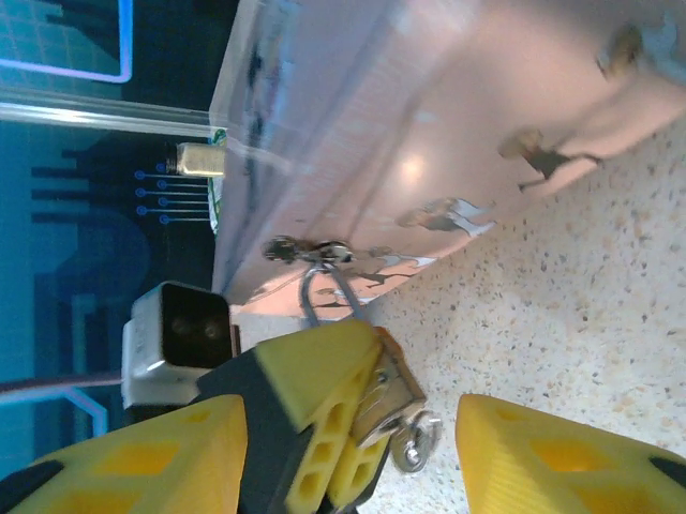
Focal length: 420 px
<question>Am I right that the spot at pixel 330,432 is closer to the camera than the spot at pixel 80,286, or not? (Y/N)</question>
<answer>Y</answer>
<question>Tell me how far it is between the spot at pixel 647,107 and the spot at pixel 419,231. Tell me briefly.</question>
<answer>approx 81 mm</answer>
<question>What is the depth value of the spot at pixel 647,107? Tell me briefly.</question>
<answer>Depth: 110 mm.</answer>
